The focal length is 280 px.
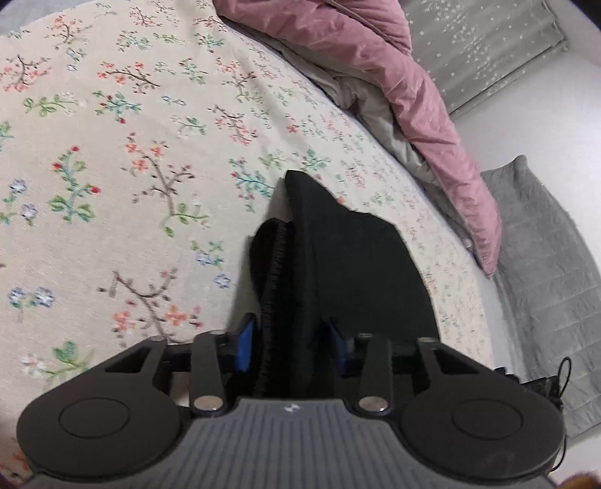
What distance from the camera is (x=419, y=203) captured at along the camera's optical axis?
595 mm

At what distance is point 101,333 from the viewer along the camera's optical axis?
0.327 feet

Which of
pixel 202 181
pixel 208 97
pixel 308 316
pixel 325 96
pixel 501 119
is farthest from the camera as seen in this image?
pixel 501 119

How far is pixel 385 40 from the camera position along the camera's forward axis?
1.542ft

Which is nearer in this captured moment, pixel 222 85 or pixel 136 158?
pixel 136 158

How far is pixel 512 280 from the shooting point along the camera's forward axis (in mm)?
1056

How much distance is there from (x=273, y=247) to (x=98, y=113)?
6.17 inches

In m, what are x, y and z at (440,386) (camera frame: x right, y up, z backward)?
(0.040, -0.034, -0.061)

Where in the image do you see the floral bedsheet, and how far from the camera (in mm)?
[112,149], 138 mm

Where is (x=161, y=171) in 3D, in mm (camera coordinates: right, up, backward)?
(-83, 55, -160)

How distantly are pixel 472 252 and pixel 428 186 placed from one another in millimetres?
376

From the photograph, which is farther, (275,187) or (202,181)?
(275,187)

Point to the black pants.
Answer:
[350, 263]

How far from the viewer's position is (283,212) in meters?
0.225

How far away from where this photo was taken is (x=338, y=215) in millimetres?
241

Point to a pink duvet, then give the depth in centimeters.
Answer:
[412,94], 52.2 centimeters

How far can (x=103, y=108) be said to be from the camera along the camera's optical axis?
0.142 metres

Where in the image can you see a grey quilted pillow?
(544, 281)

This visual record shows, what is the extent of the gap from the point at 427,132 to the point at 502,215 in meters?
1.082

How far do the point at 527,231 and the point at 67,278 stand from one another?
5.638 ft

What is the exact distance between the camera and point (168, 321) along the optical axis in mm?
126
